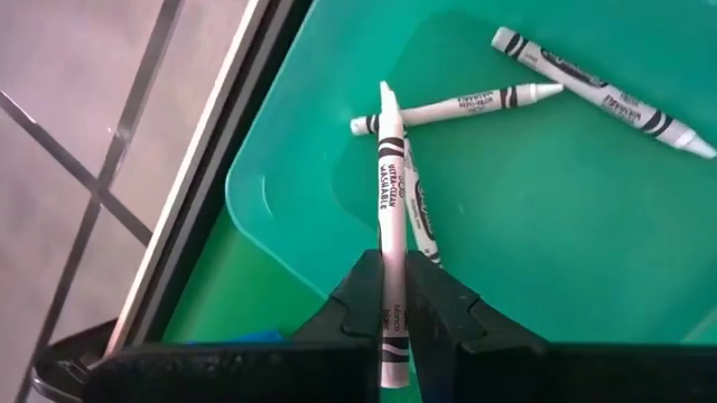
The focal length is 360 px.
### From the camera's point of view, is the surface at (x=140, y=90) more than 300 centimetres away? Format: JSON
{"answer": false}

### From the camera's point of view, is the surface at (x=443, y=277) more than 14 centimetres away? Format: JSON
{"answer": false}

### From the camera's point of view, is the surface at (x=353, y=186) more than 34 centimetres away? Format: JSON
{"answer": false}

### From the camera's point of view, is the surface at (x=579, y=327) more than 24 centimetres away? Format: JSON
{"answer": false}

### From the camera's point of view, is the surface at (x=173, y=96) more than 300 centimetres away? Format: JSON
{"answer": false}

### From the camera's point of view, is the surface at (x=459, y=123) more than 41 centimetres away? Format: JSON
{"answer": false}

